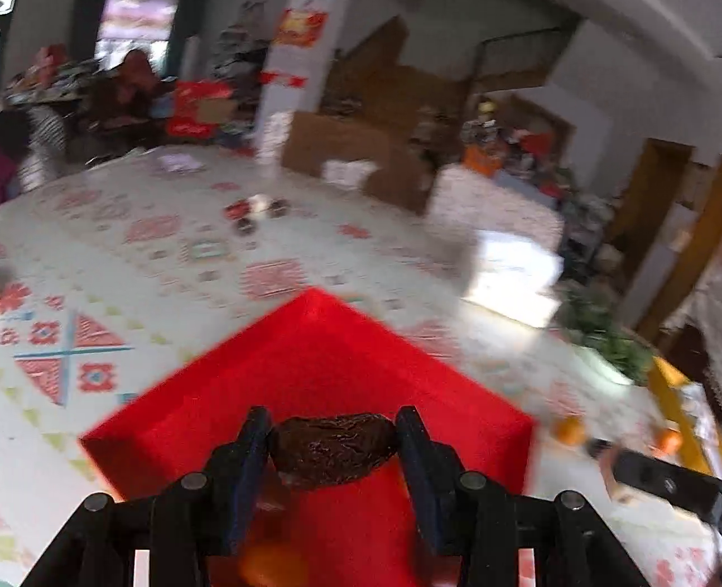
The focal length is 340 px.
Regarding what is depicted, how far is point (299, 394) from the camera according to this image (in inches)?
9.43

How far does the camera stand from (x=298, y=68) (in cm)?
209.9

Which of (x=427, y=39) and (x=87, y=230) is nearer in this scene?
(x=87, y=230)

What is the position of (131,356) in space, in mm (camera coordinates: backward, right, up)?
(-214, -173, -44)

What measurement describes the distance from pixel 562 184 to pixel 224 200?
286.1 cm

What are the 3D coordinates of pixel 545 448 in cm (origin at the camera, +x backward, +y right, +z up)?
(-27.0, 18.1, -14.2)

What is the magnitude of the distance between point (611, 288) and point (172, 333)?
3.767 m

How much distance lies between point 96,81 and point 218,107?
138.5 cm

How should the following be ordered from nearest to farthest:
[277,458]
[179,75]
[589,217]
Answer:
[277,458], [589,217], [179,75]

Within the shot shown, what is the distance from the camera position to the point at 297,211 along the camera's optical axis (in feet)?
1.744

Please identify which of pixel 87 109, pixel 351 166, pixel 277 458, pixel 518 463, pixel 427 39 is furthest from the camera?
pixel 427 39

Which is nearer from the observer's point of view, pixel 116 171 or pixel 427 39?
pixel 116 171

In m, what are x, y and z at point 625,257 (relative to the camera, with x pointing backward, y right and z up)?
(-2.791, 2.768, 0.447)

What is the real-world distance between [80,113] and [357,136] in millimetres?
3085

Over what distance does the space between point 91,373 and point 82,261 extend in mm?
167

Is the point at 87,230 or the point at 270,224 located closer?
the point at 87,230

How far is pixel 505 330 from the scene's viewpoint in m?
0.430

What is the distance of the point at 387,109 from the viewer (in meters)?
3.452

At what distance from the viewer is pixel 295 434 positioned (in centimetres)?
10.0

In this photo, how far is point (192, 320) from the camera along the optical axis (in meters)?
0.268

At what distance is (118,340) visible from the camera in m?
0.220

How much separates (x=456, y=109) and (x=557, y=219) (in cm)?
321.1

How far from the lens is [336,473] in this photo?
0.099m
